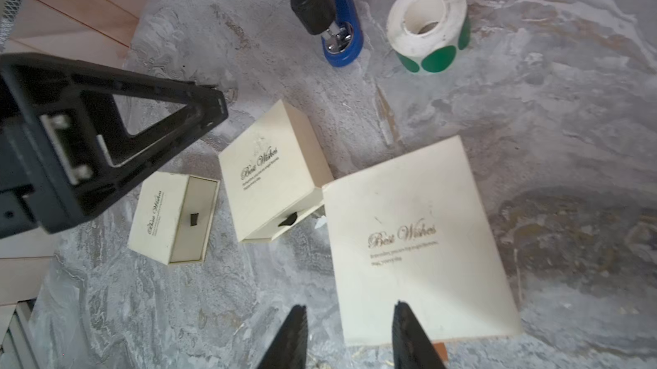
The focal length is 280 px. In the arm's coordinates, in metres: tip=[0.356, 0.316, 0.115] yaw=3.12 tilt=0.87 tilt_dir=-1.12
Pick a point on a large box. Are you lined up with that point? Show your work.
Large box: at (414, 235)
Where the gripper would land if lowered straight down: (411, 295)
Gap right in the picture ≈ 0.003 m
Gap up in the picture ≈ 0.029 m
Picture right, in the arm's axes = (cos(yaw), sin(yaw)) = (cos(3.12), sin(3.12)) = (-1.000, 0.022)
Picture up, in the arm's axes = (-sin(yaw), cos(yaw)) = (-0.022, -1.000)
Move = gap right · picture right + gap up · picture up = 0.003 · (-1.000, 0.022) + 0.029 · (-0.022, -1.000) = (-0.004, -0.029) m
Target = tip + move = (0.356, 0.316) + (-0.004, -0.029) = (0.352, 0.287) m
Distance to move = √((-0.004)² + (-0.029)²) = 0.029 m
Lined up (within 0.02 m)? 0.029 ≥ 0.02, so no
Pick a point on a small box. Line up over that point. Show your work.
Small box: at (159, 213)
Where the gripper would land if lowered straight down: (411, 295)
Gap right in the picture ≈ -0.250 m
Gap up in the picture ≈ 0.053 m
Picture right, in the arm's axes = (cos(yaw), sin(yaw)) = (cos(3.12), sin(3.12)) = (-1.000, 0.022)
Picture up, in the arm's axes = (-sin(yaw), cos(yaw)) = (-0.022, -1.000)
Move = gap right · picture right + gap up · picture up = -0.250 · (-1.000, 0.022) + 0.053 · (-0.022, -1.000) = (0.249, -0.058) m
Target = tip + move = (0.356, 0.316) + (0.249, -0.058) = (0.605, 0.258) m
Distance to move = √(0.249² + (-0.058)²) = 0.256 m
Lined up already (within 0.02 m)? 0.256 ≥ 0.02, so no
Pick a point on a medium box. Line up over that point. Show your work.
Medium box: at (271, 175)
Where the gripper would land if lowered straight down: (411, 295)
Gap right in the picture ≈ -0.106 m
Gap up in the picture ≈ 0.074 m
Picture right, in the arm's axes = (cos(yaw), sin(yaw)) = (cos(3.12), sin(3.12)) = (-1.000, 0.022)
Picture up, in the arm's axes = (-sin(yaw), cos(yaw)) = (-0.022, -1.000)
Move = gap right · picture right + gap up · picture up = -0.106 · (-1.000, 0.022) + 0.074 · (-0.022, -1.000) = (0.104, -0.076) m
Target = tip + move = (0.356, 0.316) + (0.104, -0.076) = (0.460, 0.240) m
Distance to move = √(0.104² + (-0.076)²) = 0.129 m
Lined up already (within 0.02 m)? 0.129 ≥ 0.02, so no
